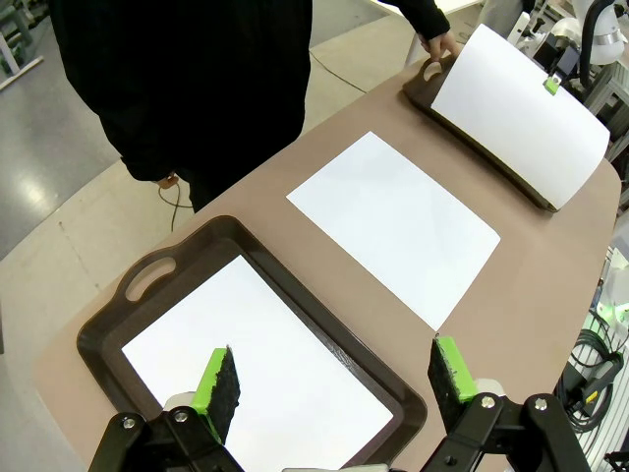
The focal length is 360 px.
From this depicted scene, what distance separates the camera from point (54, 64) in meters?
1.929

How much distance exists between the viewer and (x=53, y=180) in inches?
59.98

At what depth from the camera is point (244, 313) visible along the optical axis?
1.484 feet

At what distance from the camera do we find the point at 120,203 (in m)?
1.498

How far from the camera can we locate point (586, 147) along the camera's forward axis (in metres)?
0.451

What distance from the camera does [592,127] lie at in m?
0.444

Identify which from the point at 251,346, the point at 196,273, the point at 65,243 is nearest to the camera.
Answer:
the point at 251,346

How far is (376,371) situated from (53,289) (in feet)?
5.004

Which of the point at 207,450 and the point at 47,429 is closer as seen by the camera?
the point at 207,450

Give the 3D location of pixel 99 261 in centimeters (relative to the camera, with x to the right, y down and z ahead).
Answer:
(-94.1, 8.9, 137.4)

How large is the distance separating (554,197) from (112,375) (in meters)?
0.758

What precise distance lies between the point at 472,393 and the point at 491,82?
54.9cm

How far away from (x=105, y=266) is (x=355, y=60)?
182.2 cm

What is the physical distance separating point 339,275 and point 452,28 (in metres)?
2.736

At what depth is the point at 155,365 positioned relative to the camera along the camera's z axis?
40.9cm

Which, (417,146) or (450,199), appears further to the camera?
(417,146)

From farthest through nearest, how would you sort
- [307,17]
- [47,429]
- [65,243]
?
[65,243]
[47,429]
[307,17]

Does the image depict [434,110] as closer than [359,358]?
No

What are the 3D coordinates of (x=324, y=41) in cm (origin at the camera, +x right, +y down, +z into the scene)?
(7.8, -130.3, 207.6)

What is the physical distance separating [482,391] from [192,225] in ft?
1.543

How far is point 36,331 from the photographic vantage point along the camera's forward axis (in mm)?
1203

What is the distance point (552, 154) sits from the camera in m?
0.490

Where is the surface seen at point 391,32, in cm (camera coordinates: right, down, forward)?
(56.4, -149.1, 220.5)
